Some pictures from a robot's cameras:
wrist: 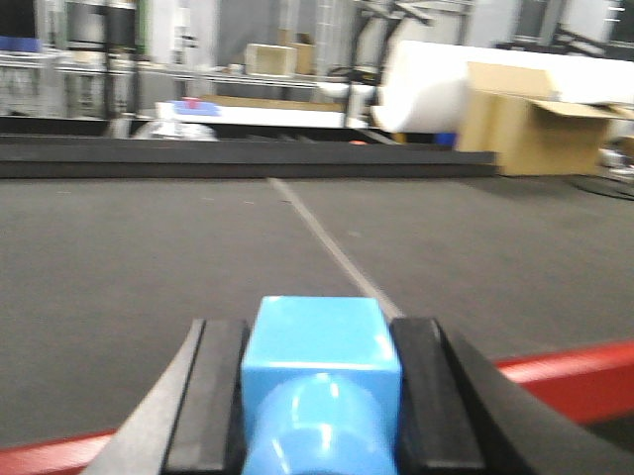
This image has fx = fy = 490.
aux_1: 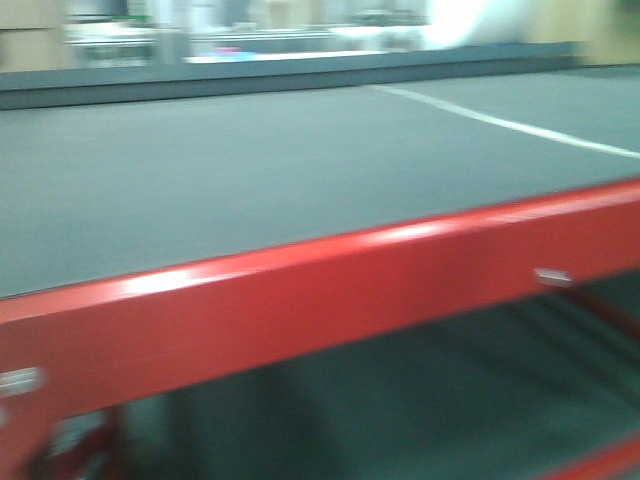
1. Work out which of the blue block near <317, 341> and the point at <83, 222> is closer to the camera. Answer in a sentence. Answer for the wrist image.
Depth-wise, of the blue block near <317, 341> and the point at <83, 222>, the nearer is the blue block near <317, 341>.
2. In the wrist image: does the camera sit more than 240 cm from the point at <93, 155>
no
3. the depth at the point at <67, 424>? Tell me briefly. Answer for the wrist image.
The point at <67, 424> sits 46.5 cm from the camera.
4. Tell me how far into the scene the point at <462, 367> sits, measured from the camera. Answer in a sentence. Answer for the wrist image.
From the lens, the point at <462, 367> is about 9.5 cm away.
